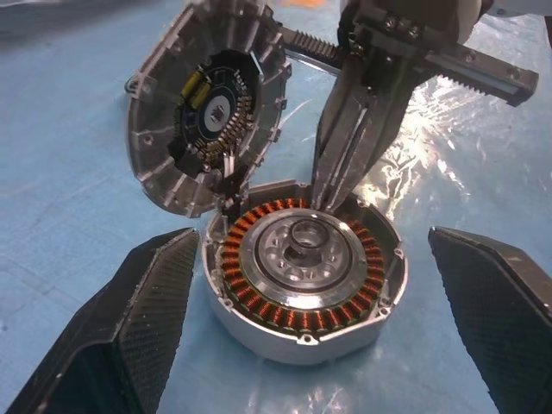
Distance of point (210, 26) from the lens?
11.4 cm.
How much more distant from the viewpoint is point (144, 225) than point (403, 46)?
6.8 cm.
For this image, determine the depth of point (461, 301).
8.2 cm.
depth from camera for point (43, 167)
23.9 cm.
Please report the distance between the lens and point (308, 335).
12.7 cm.
